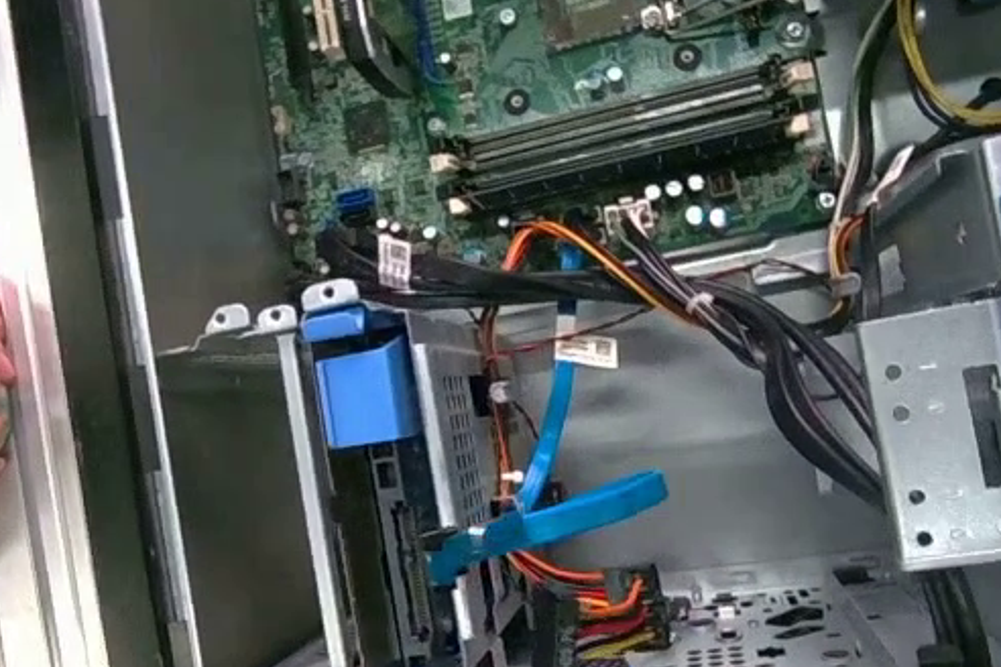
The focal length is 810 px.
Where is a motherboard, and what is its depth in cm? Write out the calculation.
Location: (495, 59)
Endpoints: (268, 79), (813, 64)
Size in the image = sqrt((813 - 268)^2 + (79 - 64)^2) = 545 px
True size: about 24.8 cm
Distance from the camera = focal length * true size / size in the image = 810 * 24.8 / 545 = 36.9 cm
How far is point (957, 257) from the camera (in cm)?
21.8
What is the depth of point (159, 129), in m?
0.297
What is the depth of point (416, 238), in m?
0.376
